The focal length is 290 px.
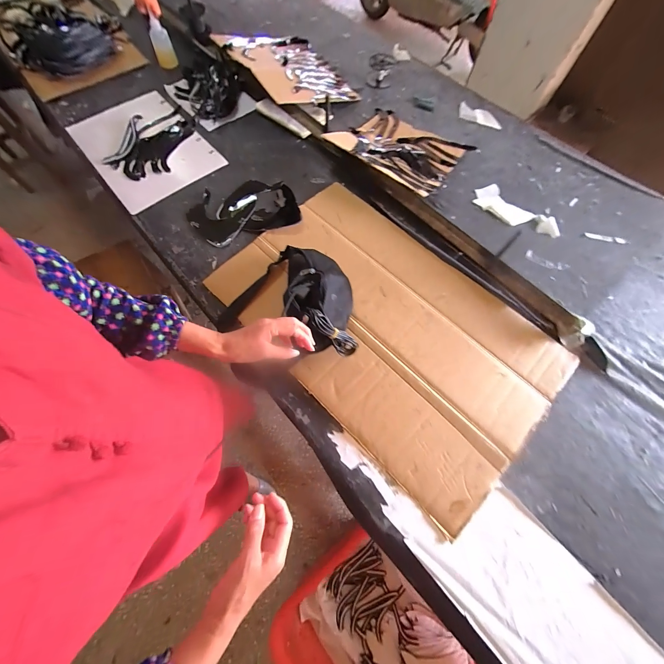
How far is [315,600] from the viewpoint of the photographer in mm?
1036

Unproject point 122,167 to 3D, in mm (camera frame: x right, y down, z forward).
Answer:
(-677, -531, 930)

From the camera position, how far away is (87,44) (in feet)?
3.67

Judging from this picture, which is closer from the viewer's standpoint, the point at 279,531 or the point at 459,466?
the point at 279,531

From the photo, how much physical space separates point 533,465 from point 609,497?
0.15 m

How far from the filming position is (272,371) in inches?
24.39

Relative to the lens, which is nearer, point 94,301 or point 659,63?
point 94,301

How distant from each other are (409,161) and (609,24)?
56.34 inches

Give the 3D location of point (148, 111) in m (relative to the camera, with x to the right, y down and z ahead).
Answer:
(-0.673, -0.809, 1.054)

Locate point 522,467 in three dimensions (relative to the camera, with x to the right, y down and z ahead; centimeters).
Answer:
(38.8, 27.7, 58.5)

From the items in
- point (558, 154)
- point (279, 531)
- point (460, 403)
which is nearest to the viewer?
point (279, 531)

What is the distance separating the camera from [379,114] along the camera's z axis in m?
1.01

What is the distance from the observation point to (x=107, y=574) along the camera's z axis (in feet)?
0.79

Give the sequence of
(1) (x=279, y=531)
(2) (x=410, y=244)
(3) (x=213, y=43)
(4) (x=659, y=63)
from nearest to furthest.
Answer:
1. (1) (x=279, y=531)
2. (2) (x=410, y=244)
3. (3) (x=213, y=43)
4. (4) (x=659, y=63)

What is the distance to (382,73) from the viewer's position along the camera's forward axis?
1099 mm

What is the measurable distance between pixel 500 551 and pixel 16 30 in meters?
2.31

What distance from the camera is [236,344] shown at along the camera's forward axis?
0.41 metres

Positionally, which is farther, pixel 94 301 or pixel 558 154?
pixel 558 154

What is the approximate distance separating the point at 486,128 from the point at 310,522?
1.68 metres

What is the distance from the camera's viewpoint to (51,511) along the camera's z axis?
208 millimetres

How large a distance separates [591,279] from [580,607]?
729 mm

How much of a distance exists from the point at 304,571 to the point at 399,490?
0.87 meters

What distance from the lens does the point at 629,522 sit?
0.56m
